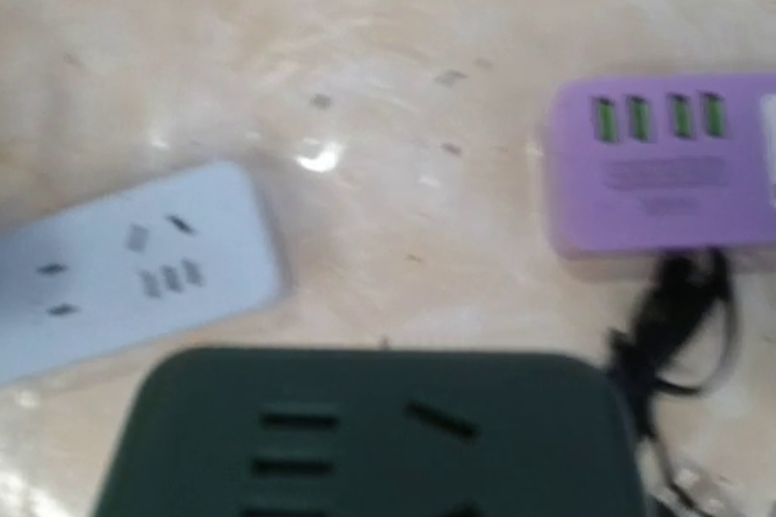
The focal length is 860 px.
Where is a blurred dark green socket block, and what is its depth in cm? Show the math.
Pixel: (367, 506)
Edge pixels: (98, 501), (648, 501)
Size in the image = 648 - 98 = 550 px
True size: about 5.1 cm
Distance = focal length * true size / size in the image = 860 * 5.1 / 550 = 8.0 cm
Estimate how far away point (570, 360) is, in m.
0.09
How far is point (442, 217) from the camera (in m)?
0.27
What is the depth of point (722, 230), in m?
0.23
